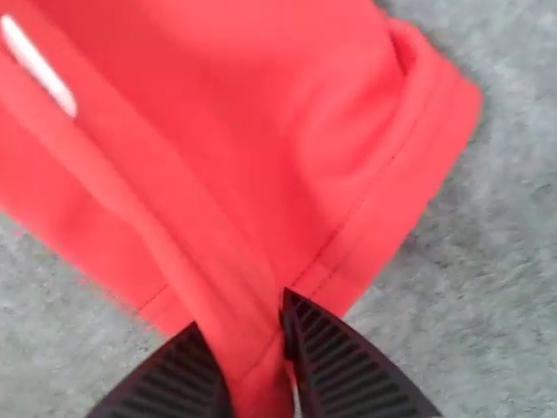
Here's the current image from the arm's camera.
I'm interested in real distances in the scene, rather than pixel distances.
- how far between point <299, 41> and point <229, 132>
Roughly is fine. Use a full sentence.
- Taking depth into account, point <299, 41> and point <229, 132> are 4 cm apart.
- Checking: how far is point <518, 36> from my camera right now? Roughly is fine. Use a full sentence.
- The range from the camera to point <518, 36> is 15 cm.
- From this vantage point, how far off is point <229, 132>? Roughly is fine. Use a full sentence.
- From the lens, point <229, 132> is about 15 cm away.
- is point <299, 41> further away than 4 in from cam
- yes
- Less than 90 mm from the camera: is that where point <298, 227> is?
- no
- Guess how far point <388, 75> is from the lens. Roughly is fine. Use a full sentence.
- From the lens, point <388, 75> is about 15 cm away.
